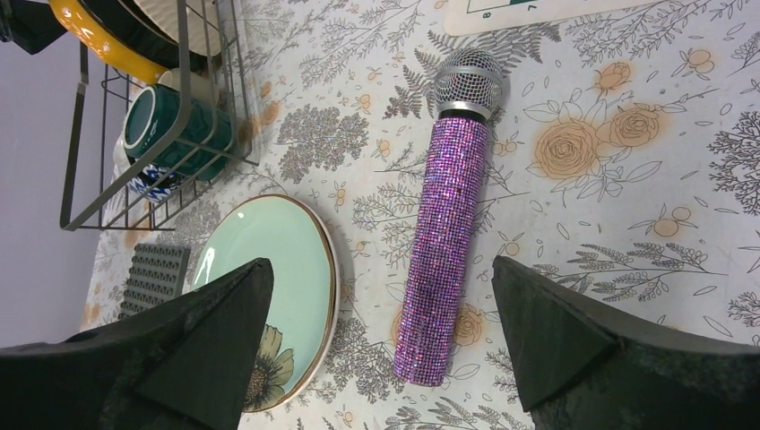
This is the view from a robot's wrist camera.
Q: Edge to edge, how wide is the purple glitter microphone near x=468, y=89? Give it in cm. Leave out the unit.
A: 3.8
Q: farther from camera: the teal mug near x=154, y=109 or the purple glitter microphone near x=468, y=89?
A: teal mug
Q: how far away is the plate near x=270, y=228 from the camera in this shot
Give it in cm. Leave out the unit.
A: 40.0
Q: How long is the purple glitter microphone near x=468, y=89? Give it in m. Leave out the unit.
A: 0.229
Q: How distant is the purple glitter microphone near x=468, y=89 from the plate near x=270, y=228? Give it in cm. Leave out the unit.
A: 24.2
